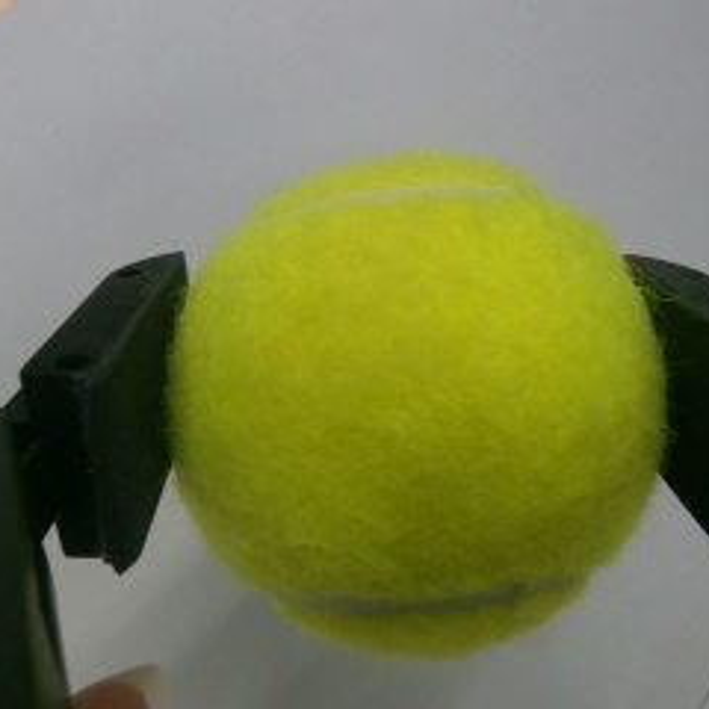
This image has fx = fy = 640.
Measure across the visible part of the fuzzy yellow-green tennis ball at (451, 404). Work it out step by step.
Real size ≈ 6.7 cm
Edge pixels: (172, 404), (663, 404)
Apparent size = 663 − 172 = 491 px
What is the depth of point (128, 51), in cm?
21.7
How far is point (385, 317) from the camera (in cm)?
7.6
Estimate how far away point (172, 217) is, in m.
0.19
